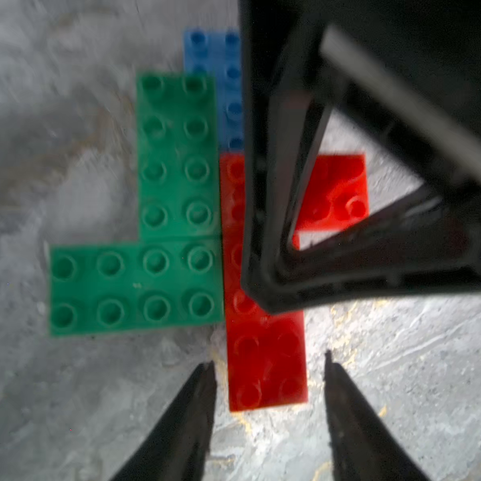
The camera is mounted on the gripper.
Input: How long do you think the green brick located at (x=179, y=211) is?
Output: around 0.060 meters
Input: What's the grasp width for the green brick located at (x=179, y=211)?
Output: around 0.031 meters
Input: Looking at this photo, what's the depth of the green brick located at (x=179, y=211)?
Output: around 0.106 meters
